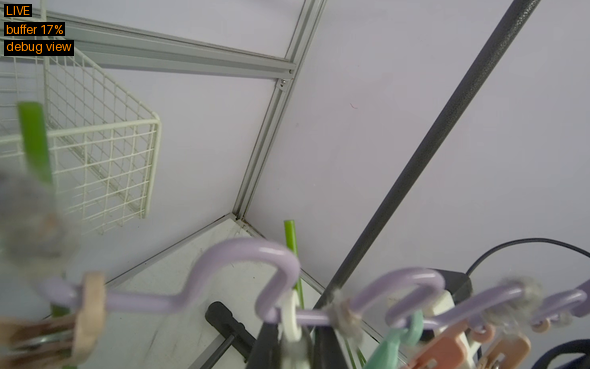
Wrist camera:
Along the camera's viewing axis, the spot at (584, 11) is 14.7 inches out.
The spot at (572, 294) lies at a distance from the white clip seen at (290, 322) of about 6.4 inches.
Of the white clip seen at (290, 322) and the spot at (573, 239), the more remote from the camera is the spot at (573, 239).
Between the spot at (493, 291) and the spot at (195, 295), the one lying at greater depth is the spot at (493, 291).
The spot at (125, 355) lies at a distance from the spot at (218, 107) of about 15.7 inches.
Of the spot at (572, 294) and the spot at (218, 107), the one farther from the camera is the spot at (218, 107).
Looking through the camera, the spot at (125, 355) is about 16.0 inches away.
